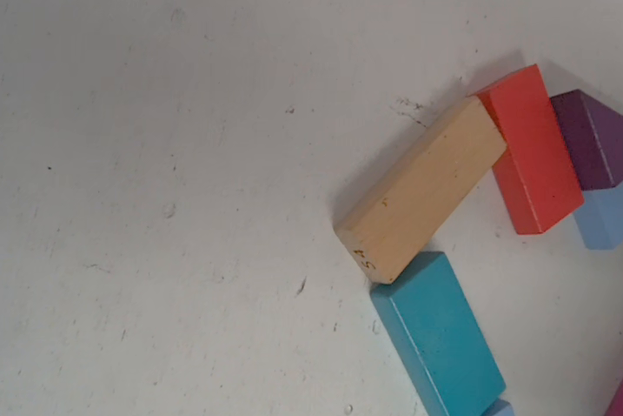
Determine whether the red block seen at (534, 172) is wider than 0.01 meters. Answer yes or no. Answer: Yes
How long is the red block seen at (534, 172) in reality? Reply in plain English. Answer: A ruler laid along the red block seen at (534, 172) would read about 0.062 meters.
